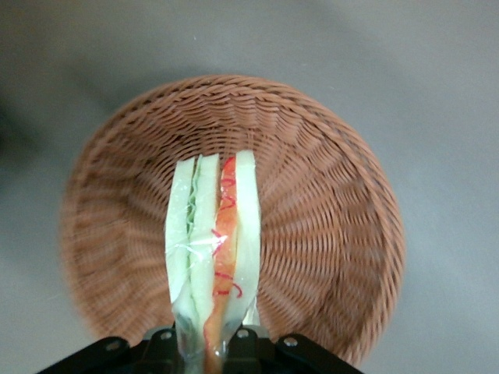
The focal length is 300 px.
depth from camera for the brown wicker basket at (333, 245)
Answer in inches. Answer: 11.1
